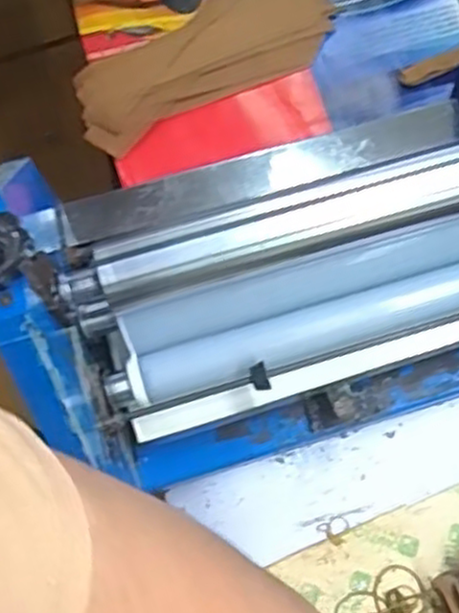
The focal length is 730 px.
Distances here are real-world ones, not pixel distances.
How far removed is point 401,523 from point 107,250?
1.024 ft

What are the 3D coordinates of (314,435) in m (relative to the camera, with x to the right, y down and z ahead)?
(0.068, 0.102, 0.572)

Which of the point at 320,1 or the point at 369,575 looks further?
the point at 320,1

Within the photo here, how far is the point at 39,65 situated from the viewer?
5.161 ft

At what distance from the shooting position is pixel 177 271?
0.47m

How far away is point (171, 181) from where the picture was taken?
57.4 cm

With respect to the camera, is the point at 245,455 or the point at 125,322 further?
the point at 245,455

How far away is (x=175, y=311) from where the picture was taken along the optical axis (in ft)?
1.66

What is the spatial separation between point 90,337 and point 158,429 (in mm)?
82

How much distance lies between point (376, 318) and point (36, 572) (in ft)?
1.16

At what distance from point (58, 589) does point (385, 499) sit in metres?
0.41

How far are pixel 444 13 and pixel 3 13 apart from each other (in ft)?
3.98

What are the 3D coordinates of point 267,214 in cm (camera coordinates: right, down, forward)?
(2.5, -5.8, 46.6)

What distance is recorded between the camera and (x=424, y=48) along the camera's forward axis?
70.1cm

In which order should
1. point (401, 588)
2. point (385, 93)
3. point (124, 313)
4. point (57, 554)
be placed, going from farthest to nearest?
1. point (385, 93)
2. point (401, 588)
3. point (124, 313)
4. point (57, 554)

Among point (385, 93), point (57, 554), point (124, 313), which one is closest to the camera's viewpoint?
point (57, 554)

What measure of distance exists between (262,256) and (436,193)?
0.397ft

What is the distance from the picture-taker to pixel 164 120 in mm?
696

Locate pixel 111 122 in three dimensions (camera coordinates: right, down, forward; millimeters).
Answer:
(-106, -168, 689)

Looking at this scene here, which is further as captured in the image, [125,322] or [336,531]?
[336,531]

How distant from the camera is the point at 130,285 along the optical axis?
18.34 inches

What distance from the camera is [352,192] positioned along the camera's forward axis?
18.30 inches

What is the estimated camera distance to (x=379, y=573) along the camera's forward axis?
0.55m
